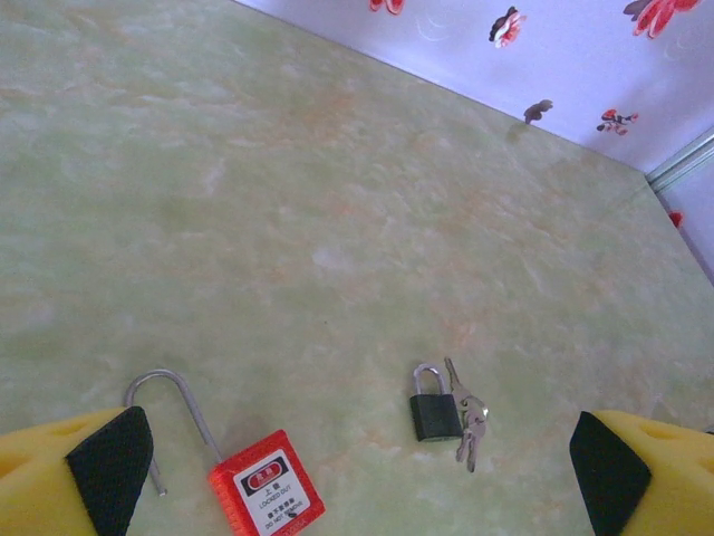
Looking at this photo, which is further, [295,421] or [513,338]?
[513,338]

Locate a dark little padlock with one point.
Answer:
(434, 415)

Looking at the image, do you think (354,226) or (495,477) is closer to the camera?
(495,477)

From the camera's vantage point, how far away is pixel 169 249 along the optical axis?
270 millimetres

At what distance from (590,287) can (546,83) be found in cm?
29.3

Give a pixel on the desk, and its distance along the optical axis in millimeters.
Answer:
[279, 168], 353 millimeters

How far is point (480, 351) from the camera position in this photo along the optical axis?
34.7 centimetres

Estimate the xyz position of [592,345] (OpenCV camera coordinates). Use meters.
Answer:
(0.228, 0.075, 0.421)

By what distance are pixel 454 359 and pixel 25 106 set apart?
337mm

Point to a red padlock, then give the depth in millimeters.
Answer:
(268,489), 205 millimeters

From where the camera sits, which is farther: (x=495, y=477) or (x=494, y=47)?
(x=494, y=47)

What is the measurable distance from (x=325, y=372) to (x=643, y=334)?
1.274ft

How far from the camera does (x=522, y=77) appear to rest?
1.891ft

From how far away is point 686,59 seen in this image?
1.917 feet

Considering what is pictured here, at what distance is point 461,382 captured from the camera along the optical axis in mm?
321

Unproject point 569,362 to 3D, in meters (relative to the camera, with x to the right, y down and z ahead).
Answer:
(0.191, 0.085, 0.392)

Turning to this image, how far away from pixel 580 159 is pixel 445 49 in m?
0.28

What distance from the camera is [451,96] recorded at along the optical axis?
568mm

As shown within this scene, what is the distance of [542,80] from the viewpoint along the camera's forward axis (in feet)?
1.92

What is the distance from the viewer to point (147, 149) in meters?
0.30
